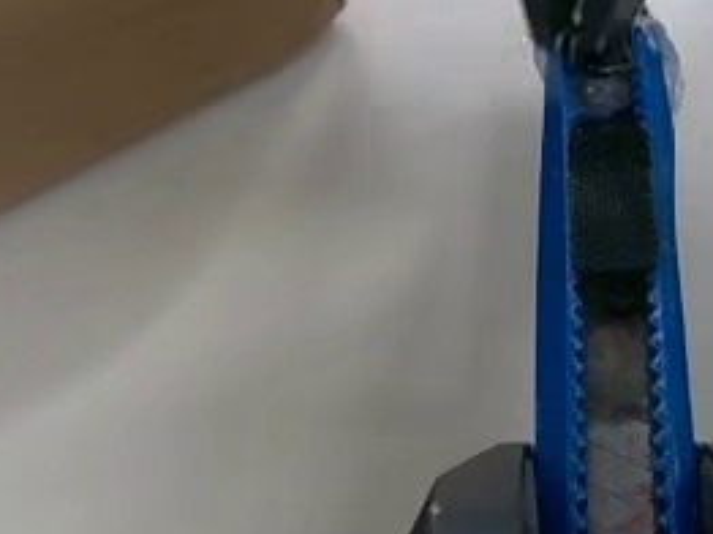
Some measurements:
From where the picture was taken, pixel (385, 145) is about 16.1 cm away.
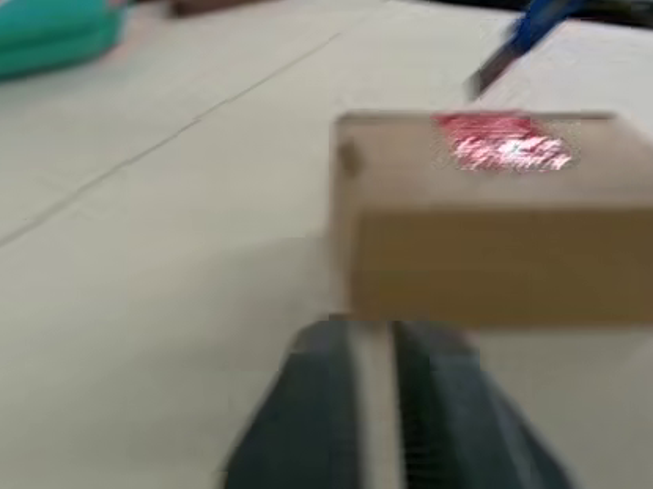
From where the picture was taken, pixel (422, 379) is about 7.5 cm away.
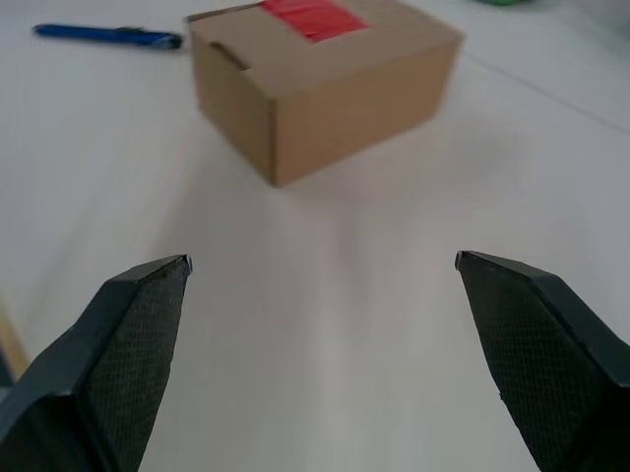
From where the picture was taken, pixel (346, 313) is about 17.4 cm away.
